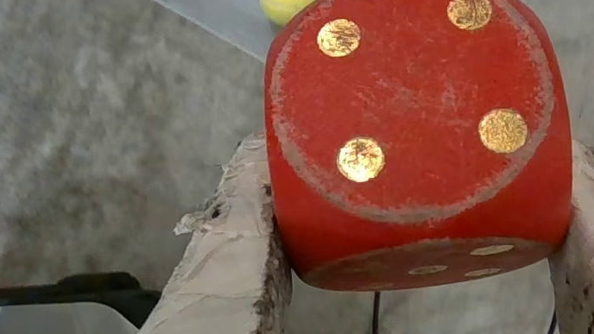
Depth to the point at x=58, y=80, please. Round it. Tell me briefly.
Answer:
The camera sees the point at x=58, y=80 at a depth of 71cm.
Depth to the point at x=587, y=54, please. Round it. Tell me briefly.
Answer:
The camera sees the point at x=587, y=54 at a depth of 58cm.
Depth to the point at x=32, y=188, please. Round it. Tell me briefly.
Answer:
The camera sees the point at x=32, y=188 at a depth of 70cm.
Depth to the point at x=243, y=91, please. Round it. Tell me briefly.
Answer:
The camera sees the point at x=243, y=91 at a depth of 66cm.
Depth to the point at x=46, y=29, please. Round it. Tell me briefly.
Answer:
The camera sees the point at x=46, y=29 at a depth of 72cm.
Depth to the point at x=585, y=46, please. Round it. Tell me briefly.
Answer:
The camera sees the point at x=585, y=46 at a depth of 58cm.
